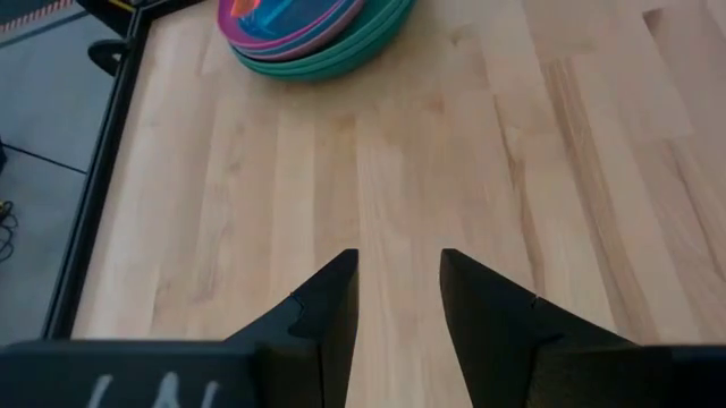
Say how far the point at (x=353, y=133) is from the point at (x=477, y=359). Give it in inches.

12.8 inches.

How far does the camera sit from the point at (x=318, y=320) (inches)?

2.6 inches.

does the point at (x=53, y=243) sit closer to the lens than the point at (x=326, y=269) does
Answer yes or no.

No.

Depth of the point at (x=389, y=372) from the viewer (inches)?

11.4 inches.

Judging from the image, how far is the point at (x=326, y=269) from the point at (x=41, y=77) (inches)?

135.9 inches.

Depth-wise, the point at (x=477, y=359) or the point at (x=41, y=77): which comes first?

The point at (x=477, y=359).

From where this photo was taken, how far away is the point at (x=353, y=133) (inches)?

15.2 inches.

